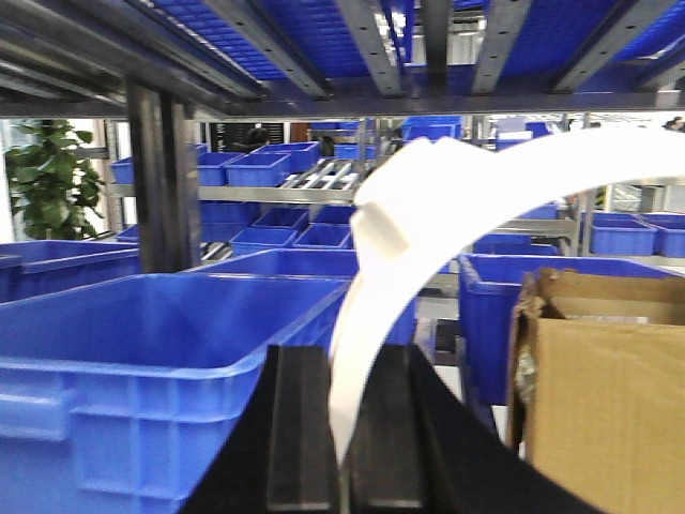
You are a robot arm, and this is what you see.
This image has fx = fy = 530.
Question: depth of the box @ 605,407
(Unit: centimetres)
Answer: approx. 37.8 cm

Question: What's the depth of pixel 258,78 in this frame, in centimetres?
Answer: approx. 95.5 cm

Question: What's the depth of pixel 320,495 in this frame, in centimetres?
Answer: approx. 7.5 cm

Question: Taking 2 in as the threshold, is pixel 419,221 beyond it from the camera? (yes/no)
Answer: yes

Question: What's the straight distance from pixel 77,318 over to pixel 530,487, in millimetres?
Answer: approx. 622 mm

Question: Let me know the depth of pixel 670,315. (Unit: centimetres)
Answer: approx. 57.0 cm

